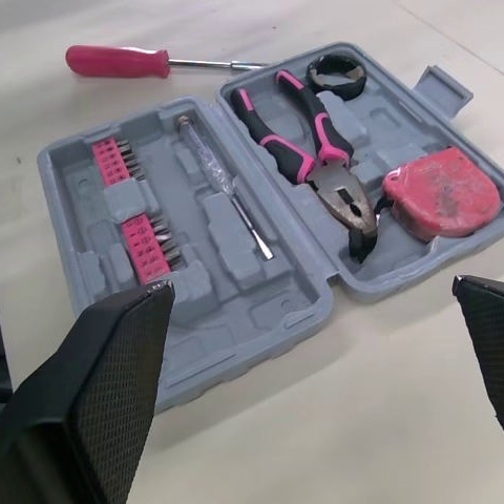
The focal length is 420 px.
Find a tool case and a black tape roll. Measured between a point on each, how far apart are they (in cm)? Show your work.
Tool case: pixel (245, 309), depth ≈ 21.6 cm
Black tape roll: pixel (321, 70), depth ≈ 32.4 cm
Offset in the image plane ≈ 17.9 cm
Depth offset = 32.4 − 21.6 = 10.8 cm
Straight-line distance = √(offset in the image plane² + depth offset²) = √(17.9² + 10.8²) = 20.9 cm
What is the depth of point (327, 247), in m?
0.228
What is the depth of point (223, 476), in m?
0.184
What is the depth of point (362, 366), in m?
0.208
